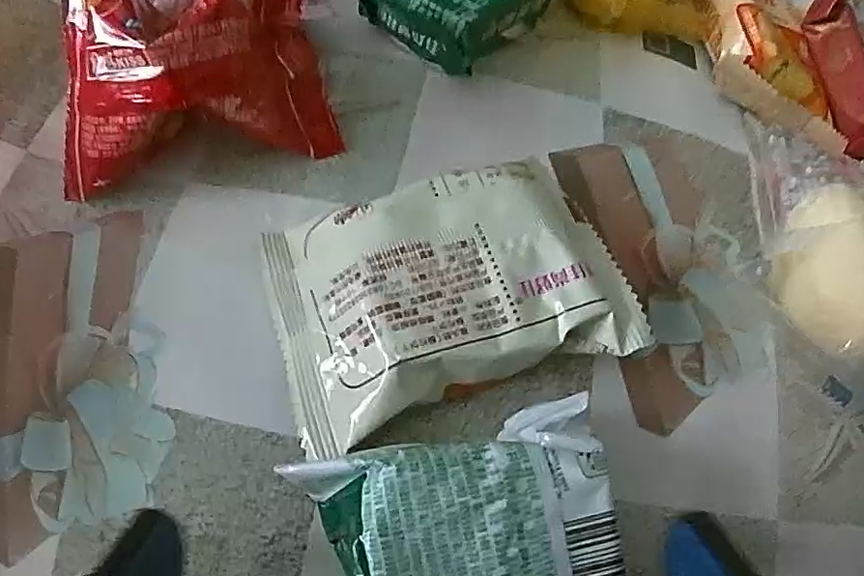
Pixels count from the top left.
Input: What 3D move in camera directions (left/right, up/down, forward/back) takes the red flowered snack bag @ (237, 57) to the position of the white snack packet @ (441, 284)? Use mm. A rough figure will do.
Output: Right: 50 millimetres, then down: 58 millimetres, then forward: 5 millimetres
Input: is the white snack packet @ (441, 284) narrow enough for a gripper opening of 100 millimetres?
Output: Yes
